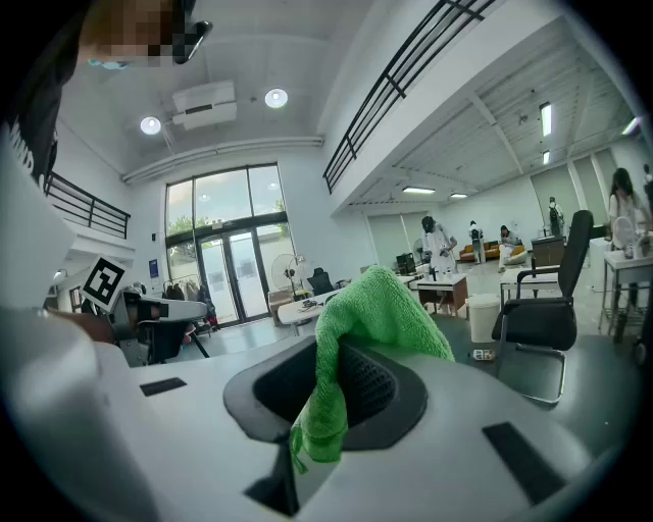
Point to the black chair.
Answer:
(542,307)

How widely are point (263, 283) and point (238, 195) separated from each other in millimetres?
2558

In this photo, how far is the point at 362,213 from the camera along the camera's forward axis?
457.2 cm

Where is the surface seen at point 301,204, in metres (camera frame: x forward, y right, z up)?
(4.050, -0.726, 1.519)

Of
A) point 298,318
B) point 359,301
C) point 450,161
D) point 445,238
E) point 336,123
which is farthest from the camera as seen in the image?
point 336,123

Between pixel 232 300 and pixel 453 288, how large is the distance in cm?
444.6

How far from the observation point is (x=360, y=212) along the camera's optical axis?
455.5 centimetres

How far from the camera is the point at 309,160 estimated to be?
422.5cm

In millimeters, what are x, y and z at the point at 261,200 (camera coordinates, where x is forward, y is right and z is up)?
(3935, -1842, 1655)

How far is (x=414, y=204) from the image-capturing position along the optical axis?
5.021m

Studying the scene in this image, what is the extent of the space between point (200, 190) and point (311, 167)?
10.898 ft

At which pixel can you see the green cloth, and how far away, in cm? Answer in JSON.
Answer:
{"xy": [375, 306], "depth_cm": 8.7}

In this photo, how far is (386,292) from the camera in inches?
3.50

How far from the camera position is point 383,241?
470.3 cm

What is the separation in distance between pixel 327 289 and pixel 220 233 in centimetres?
308.3

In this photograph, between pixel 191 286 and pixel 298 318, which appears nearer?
pixel 298 318

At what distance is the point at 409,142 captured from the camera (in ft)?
5.338

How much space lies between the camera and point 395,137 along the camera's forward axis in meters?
1.664

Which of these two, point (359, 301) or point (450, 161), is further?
point (450, 161)
